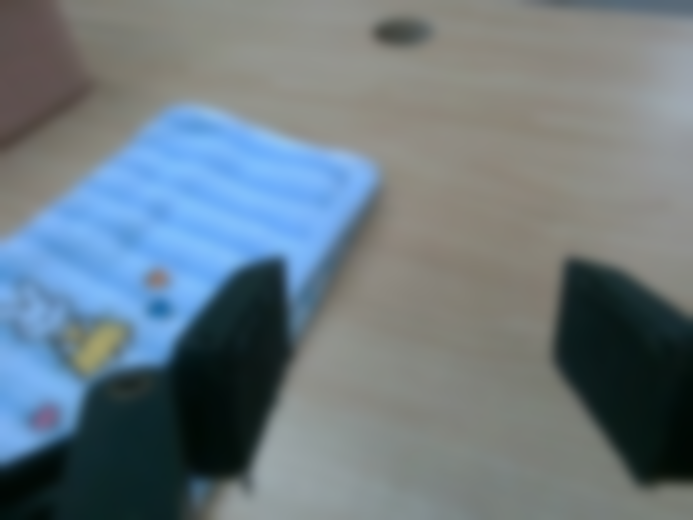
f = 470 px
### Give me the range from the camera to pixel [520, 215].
about 221 mm

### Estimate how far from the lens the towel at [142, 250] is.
about 203 mm

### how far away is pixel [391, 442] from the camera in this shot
about 156 mm

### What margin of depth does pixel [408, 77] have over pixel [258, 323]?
about 239 mm

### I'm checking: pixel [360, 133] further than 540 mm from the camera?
no

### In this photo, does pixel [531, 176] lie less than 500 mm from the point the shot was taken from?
yes

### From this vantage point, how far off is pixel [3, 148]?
about 299 mm

